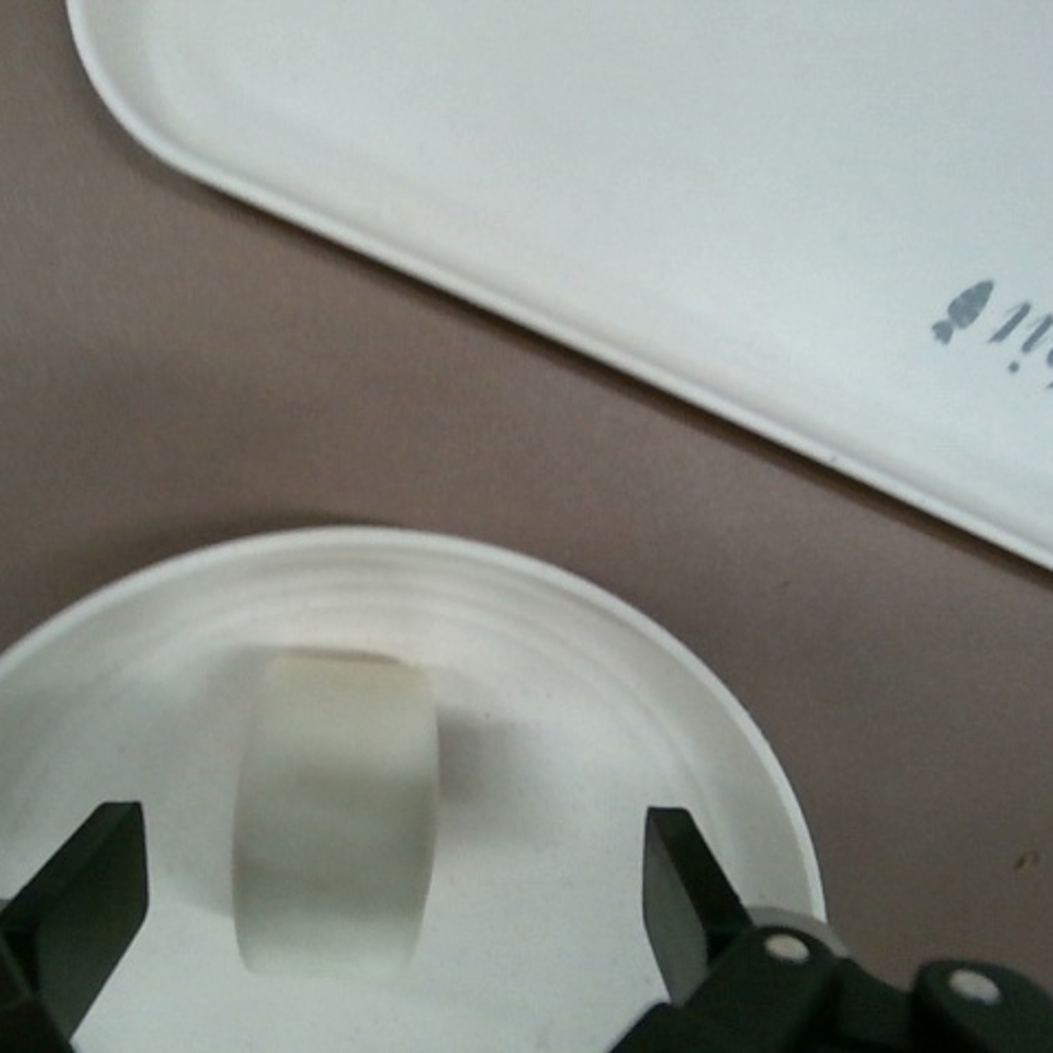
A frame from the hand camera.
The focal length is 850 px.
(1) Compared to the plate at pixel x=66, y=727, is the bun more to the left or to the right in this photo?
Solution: right
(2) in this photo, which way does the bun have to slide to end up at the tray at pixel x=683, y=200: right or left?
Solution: right
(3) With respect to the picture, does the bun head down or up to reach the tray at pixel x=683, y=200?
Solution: up
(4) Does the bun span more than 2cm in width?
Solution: yep
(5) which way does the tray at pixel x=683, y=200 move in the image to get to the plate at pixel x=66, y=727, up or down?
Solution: down
